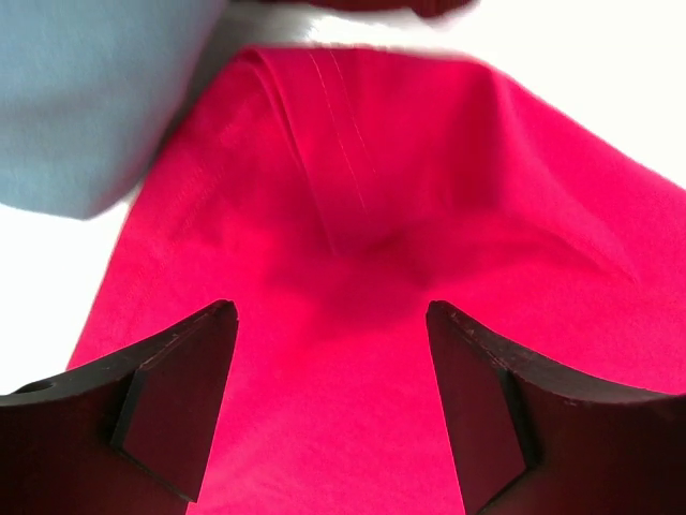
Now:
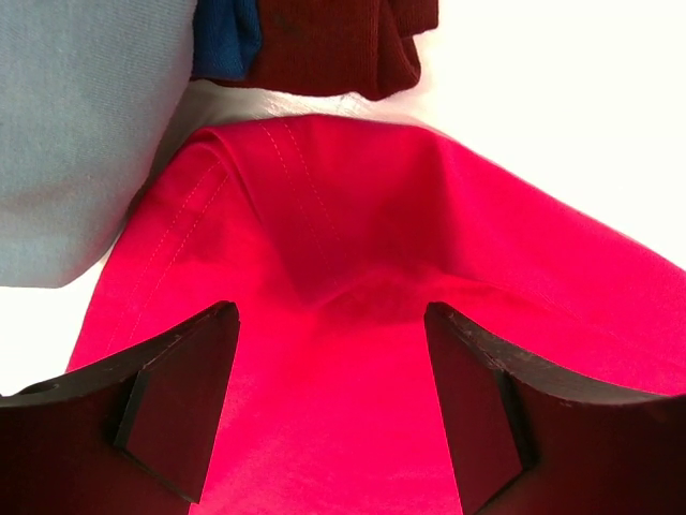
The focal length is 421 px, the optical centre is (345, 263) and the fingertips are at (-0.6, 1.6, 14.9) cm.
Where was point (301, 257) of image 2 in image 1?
[336, 199]
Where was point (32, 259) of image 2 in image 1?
[61, 182]
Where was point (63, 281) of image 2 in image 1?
[90, 212]
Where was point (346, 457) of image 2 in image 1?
[367, 426]
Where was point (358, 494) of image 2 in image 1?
[376, 466]
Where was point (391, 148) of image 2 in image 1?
[441, 83]
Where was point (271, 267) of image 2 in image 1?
[304, 212]
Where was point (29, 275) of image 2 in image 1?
[57, 200]
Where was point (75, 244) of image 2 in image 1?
[104, 169]
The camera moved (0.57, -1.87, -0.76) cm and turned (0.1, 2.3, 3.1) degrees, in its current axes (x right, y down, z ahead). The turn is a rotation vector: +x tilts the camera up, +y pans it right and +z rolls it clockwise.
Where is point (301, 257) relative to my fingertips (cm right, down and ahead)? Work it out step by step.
Match in image 1: (336, 199)
Lens distortion: small
Corrected for the turn = (336, 199) rotated by (-0.1, -2.3, -3.1) degrees = (316, 201)
Disparity in y = 201 - 257 = -56 px
Pixels from centre = 201 - 263 = -62 px
Depth = (focal length × move down - pixels from centre × move ahead) / disparity = (421 × (-1.87) - (-62) × (-0.76)) / (-56) = (-787.27 - 47.12) / (-56) = -834.39 / (-56) = 14.9 cm
Right of the camera = (x - centre x) × depth / focal length = (301 - 345) × 14.9 / 421 = -1.6 cm
Down from the camera = (y - centre y) × depth / focal length = (257 - 263) × 14.9 / 421 = -0.2 cm
From the fingertips = (right, down, depth) - fingertips = (-1.6, -0.2, 14.9) - (-0.6, 1.6, 14.9) = (-1.0, -1.8, 0.0) cm
Would the fingertips close on that exact spot? maybe
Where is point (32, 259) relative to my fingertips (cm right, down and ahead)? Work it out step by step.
Match in image 1: (61, 182)
Lens distortion: small
Corrected for the turn = (61, 182) rotated by (-0.1, -2.3, -3.1) degrees = (32, 197)
Disparity in y = 197 - 259 = -62 px
Pixels from centre = 197 - 263 = -66 px
Depth = (focal length × move down - pixels from centre × move ahead) / disparity = (421 × (-1.87) - (-66) × (-0.76)) / (-62) = (-787.27 - 50.16) / (-62) = -837.43 / (-62) = 13.5 cm
Right of the camera ≈ -10.2 cm
Down from the camera ≈ -0.1 cm
From the fingertips = (right, down, depth) - fingertips = (-10.2, -0.1, 13.5) - (-0.6, 1.6, 14.9) = (-9.6, -1.7, -1.4) cm
Would the fingertips close on that exact spot? no
